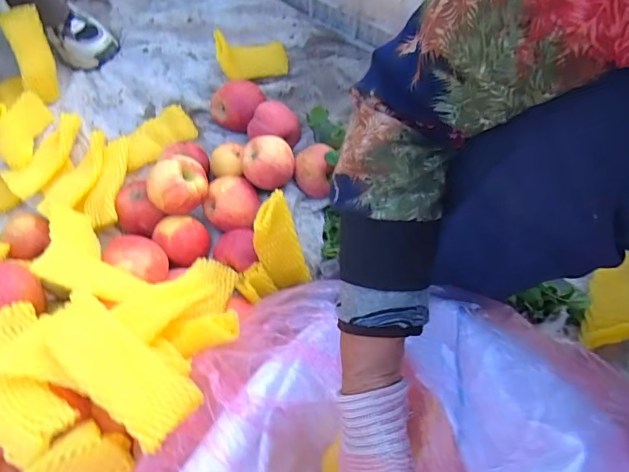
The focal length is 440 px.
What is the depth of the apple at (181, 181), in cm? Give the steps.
Endpoints: (146, 184), (208, 184)
Actual span ≈ 8.7 cm
Apparent span = 208 - 146 = 62 px
Distance from the camera = focal length · actual span / apparent span = 440 · 8.7 / 62 = 61.7 cm
